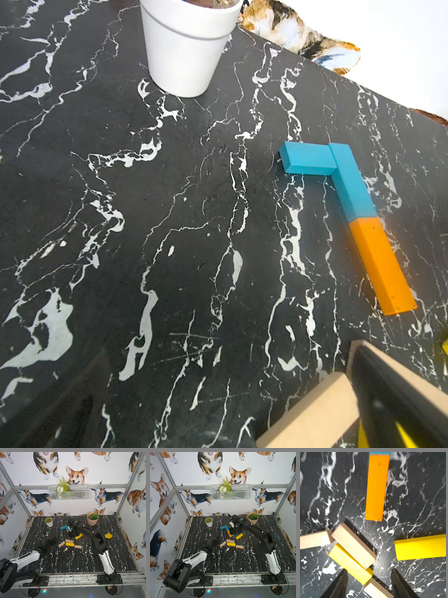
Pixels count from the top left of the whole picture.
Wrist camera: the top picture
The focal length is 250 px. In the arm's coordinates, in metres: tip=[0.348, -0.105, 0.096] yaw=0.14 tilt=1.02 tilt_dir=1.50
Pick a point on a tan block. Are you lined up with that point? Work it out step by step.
Tan block: pixel (311, 419)
Going straight down, the gripper lands at: (189, 364)
Gap right in the picture: about 0.078 m
Gap up in the picture: about -0.029 m
Picture right, in the arm's axes = (cos(yaw), sin(yaw)) = (cos(0.14), sin(0.14)) = (0.990, 0.140)
Picture up, in the arm's axes = (-sin(yaw), cos(yaw)) = (-0.140, 0.990)
Move = gap right * picture right + gap up * picture up = 0.078 * (0.990, 0.140) + (-0.029) * (-0.140, 0.990) = (0.081, -0.018) m
Goal = tip + move = (0.348, -0.105) + (0.081, -0.018) = (0.429, -0.123) m
Distance to move = sqrt(0.081^2 + (-0.018)^2) = 0.083 m
Lined up (within 0.02 m)? 0.083 >= 0.02, so no
